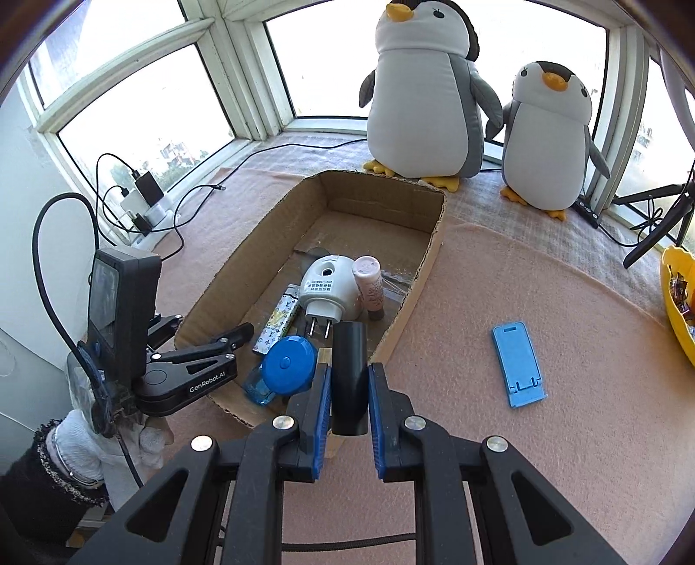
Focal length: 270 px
[request] Along the camera's optical axis, how much farther is point 467,127 than point 140,294 (millimeters)? Number only.
[reply] 145
[request] Along the camera's optical axis, how much farther is point 458,253 than point 127,368 (millimeters)? Number only.
[reply] 156
[request] Along the camera's optical axis, how much farther is point 551,253 than point 376,503 (millimeters)? Number only.
[reply] 89
[request] Say the depth of point 473,86. Use millimeters. Number only.
[reply] 226
